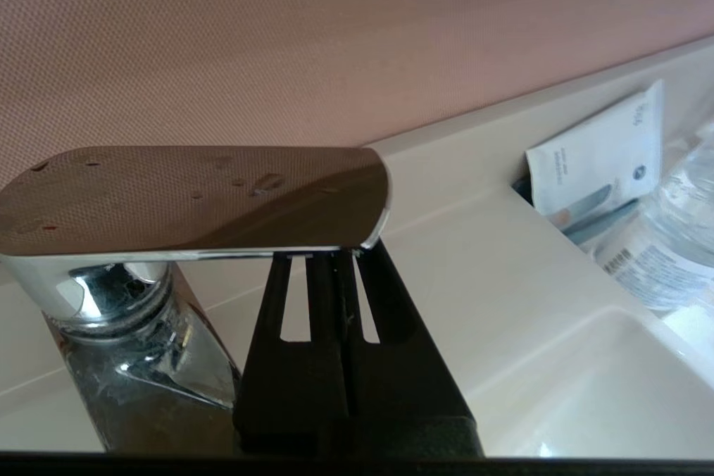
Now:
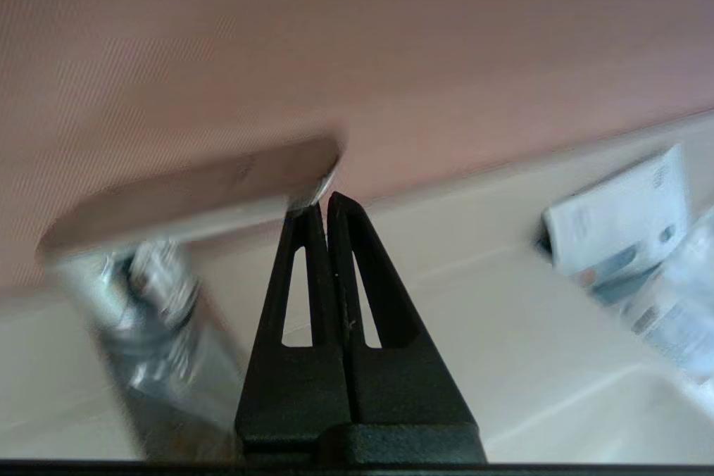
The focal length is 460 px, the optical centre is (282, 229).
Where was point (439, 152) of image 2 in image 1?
[423, 93]
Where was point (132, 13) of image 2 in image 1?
out of view
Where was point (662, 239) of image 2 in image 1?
[635, 176]
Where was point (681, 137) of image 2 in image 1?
[663, 70]
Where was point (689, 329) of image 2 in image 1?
[661, 269]
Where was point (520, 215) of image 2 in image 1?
[500, 157]
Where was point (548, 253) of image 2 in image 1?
[526, 194]
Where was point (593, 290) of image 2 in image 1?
[566, 231]
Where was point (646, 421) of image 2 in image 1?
[613, 356]
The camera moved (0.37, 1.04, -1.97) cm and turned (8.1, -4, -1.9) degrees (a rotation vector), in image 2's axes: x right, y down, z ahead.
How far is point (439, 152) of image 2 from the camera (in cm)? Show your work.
Same point in image 1: (423, 93)
Lens distortion: small
Without the rotation = (423, 93) rotated by (-8.1, 4, 1.9) degrees = (457, 164)
Parallax in x = 457 - 439 = 18 px
Pixels from centre = 457 - 282 = 175 px
Depth = (focal length * move right - pixels from centre * move ahead) / parallax = (460 * 0.37 - 175 * (-1.97)) / 18 = (170.2 - (-344.75)) / 18 = 514.95 / 18 = 28.6 cm
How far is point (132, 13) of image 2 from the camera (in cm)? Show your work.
Same point in image 1: out of view, so can't triangulate
Estimated depth: about 18.2 cm
